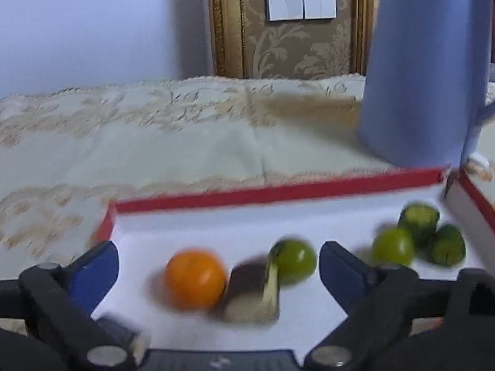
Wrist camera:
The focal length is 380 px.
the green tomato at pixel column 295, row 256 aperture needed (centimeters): 2.9
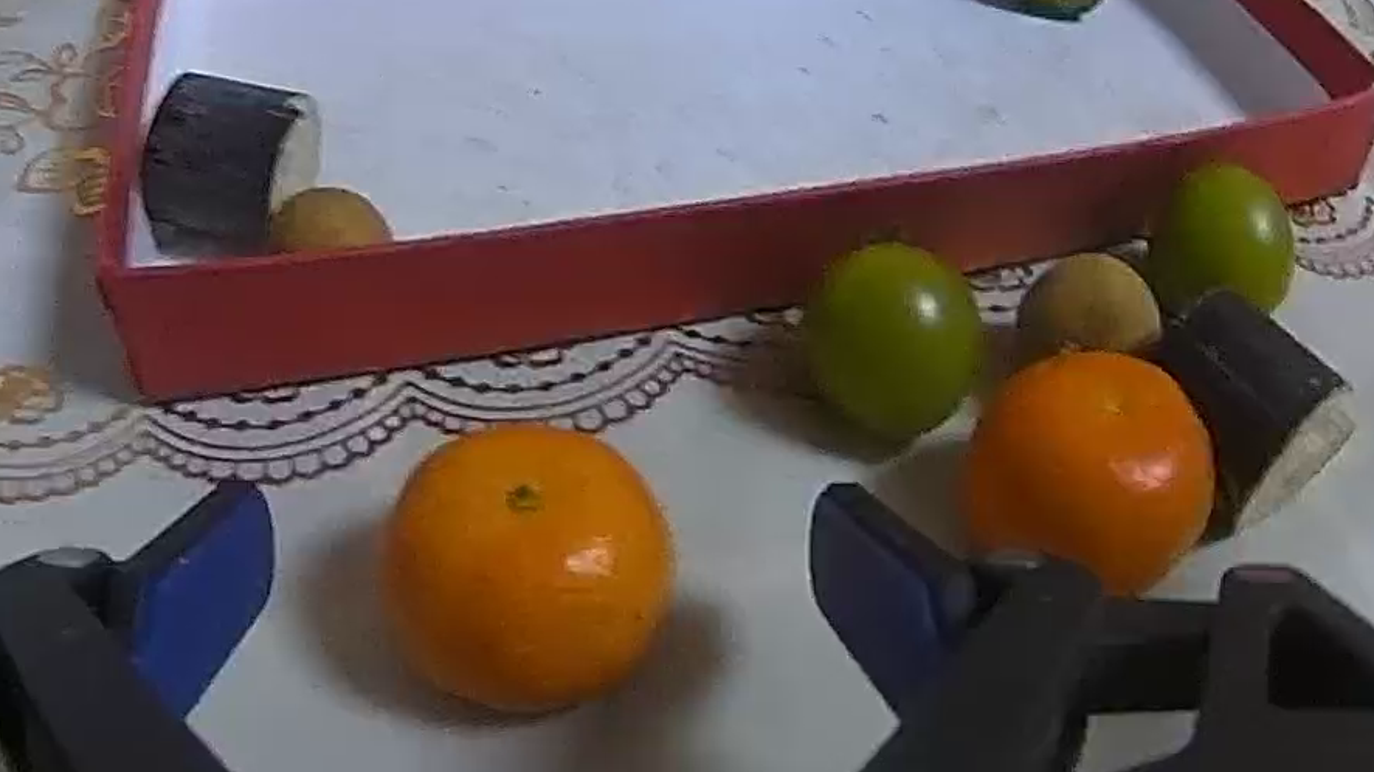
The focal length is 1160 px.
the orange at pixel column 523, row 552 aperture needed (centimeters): 3.8
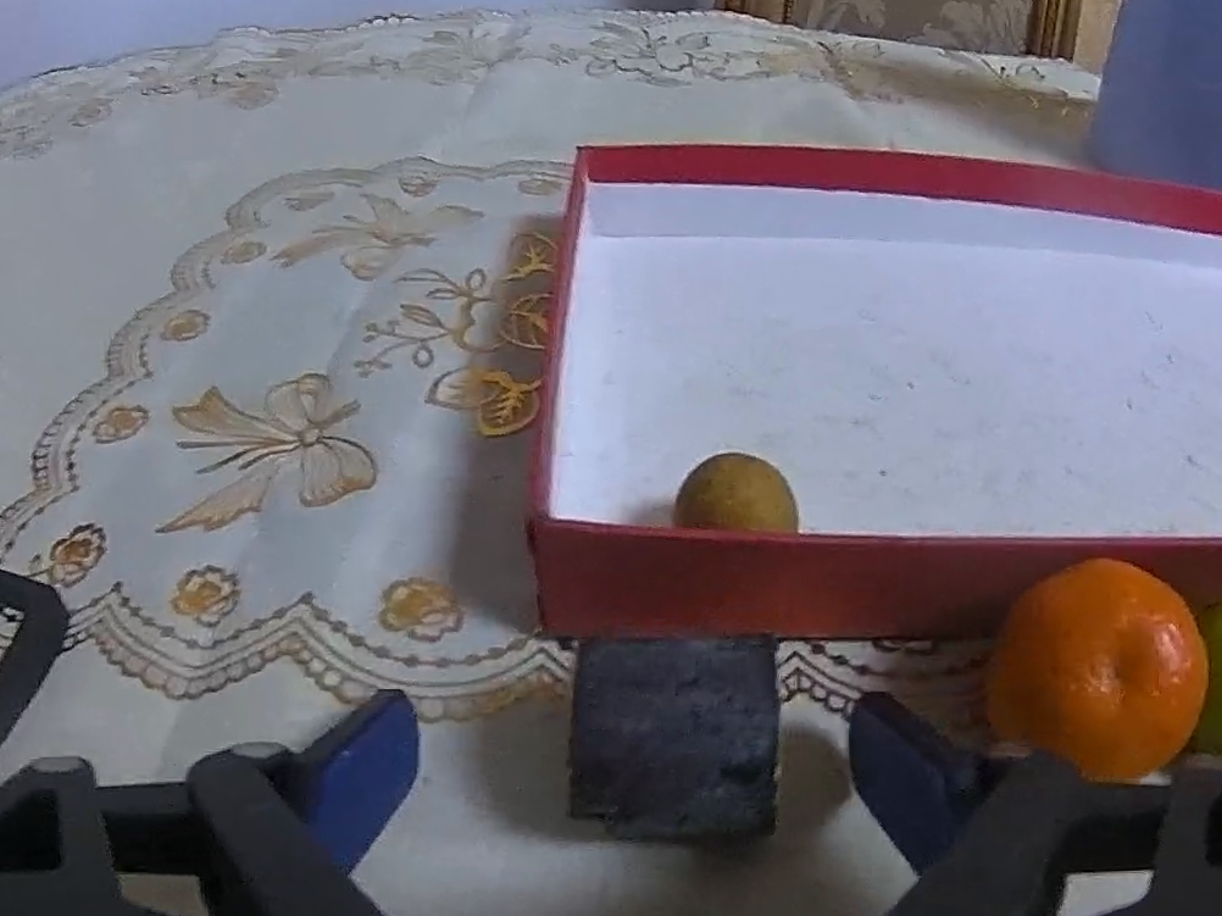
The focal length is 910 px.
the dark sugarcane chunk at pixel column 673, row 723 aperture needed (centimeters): 3.2
